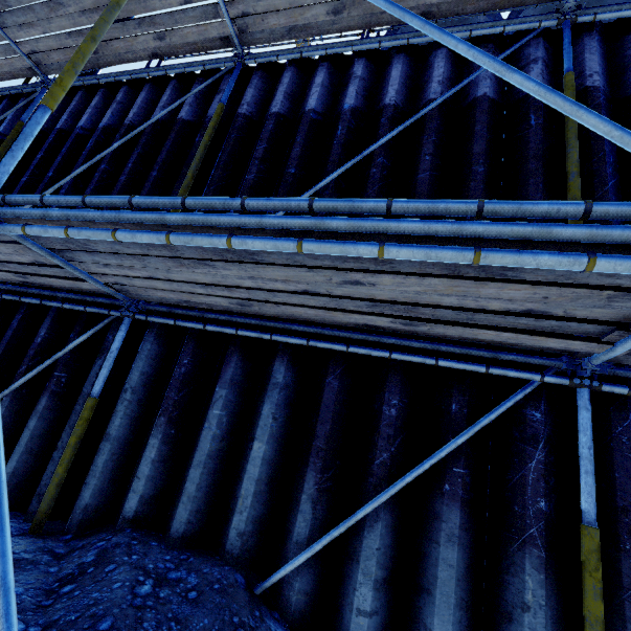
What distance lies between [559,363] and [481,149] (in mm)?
2277

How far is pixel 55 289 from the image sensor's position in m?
4.24

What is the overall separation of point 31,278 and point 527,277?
446 centimetres

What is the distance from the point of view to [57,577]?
7.33 feet

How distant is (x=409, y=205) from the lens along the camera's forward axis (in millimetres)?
1403

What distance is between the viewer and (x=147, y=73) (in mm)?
5322

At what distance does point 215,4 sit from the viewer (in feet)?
14.4

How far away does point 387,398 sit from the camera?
270 centimetres

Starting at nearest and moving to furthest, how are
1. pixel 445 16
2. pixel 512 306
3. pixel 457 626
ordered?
pixel 512 306 → pixel 457 626 → pixel 445 16

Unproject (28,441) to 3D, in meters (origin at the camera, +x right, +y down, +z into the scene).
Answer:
(-2.90, 1.27, 3.32)

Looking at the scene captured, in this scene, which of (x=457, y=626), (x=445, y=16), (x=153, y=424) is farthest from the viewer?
(x=445, y=16)

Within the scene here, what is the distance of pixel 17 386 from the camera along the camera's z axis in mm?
3537

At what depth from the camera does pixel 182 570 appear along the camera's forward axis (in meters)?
2.33

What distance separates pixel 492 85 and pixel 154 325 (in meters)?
4.55

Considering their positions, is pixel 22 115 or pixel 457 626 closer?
pixel 457 626

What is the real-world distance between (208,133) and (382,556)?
16.0 feet

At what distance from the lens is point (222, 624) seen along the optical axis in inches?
77.6

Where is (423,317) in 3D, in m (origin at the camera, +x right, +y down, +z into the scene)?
(0.73, 0.02, 2.29)

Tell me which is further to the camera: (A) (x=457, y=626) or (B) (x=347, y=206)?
(A) (x=457, y=626)

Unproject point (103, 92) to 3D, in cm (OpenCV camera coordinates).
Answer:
(-364, -382, 570)

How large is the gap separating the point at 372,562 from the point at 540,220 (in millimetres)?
3075

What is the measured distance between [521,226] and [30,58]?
8259 mm

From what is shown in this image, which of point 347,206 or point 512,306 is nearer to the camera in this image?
point 347,206
